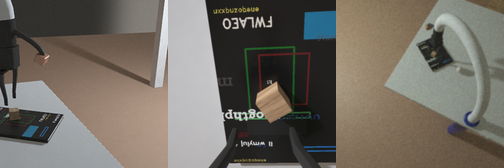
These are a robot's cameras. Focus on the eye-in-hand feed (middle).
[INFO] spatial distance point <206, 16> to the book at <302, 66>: 11.5 centimeters
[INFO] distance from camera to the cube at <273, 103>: 16.5 centimeters
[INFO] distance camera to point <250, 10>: 16.2 centimeters
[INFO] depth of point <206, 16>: 17.8 centimeters
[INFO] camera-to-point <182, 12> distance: 17.9 centimeters
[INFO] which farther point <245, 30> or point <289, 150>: point <289, 150>
